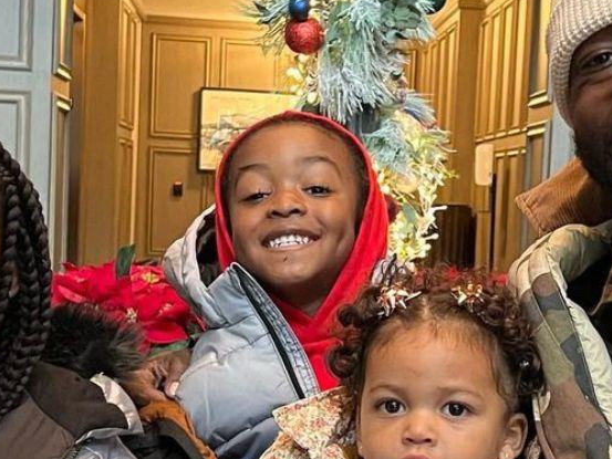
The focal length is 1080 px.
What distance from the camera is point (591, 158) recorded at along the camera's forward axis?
161 centimetres

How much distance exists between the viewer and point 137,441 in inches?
66.4

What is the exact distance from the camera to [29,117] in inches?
184

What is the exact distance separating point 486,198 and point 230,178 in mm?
5427

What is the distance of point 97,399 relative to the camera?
154 centimetres

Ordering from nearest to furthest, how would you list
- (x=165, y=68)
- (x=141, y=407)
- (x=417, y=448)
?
(x=417, y=448) → (x=141, y=407) → (x=165, y=68)

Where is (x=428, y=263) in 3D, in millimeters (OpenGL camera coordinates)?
(756, -211, -6632)

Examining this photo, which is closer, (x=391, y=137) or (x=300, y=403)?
(x=300, y=403)

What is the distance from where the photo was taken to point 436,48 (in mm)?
9111

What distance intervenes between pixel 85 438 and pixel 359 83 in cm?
185

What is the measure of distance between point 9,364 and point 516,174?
486 centimetres

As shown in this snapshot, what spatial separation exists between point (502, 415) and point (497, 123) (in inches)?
218

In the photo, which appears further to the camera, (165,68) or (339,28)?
(165,68)

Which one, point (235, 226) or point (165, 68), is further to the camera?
point (165, 68)

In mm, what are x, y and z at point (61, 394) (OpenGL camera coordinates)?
(-342, -232, -1558)

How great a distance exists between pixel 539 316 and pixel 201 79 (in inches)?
358

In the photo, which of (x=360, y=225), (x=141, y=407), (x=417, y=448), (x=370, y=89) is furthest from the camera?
(x=370, y=89)

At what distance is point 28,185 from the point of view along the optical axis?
5.32 feet

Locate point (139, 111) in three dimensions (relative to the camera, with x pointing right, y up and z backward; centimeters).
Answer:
(-152, 109, -1018)

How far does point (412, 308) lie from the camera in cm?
157

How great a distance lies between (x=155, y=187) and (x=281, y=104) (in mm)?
2153

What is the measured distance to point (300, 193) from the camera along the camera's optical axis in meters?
2.00

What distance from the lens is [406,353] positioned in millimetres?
1508
